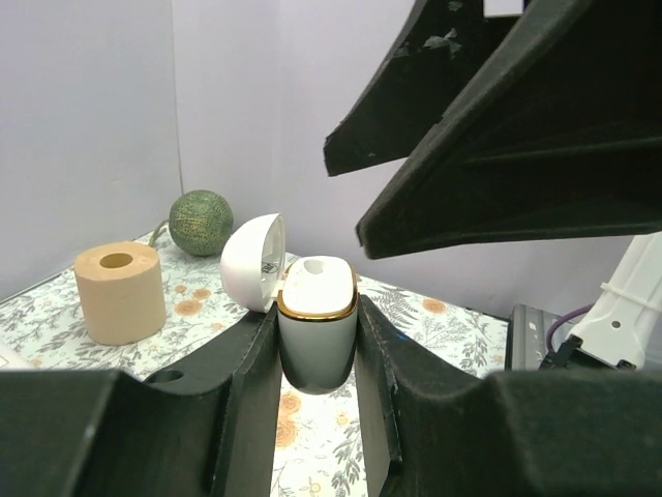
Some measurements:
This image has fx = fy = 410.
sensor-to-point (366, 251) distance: 119 millimetres
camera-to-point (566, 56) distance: 91 millimetres
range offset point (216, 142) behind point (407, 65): 675 millimetres
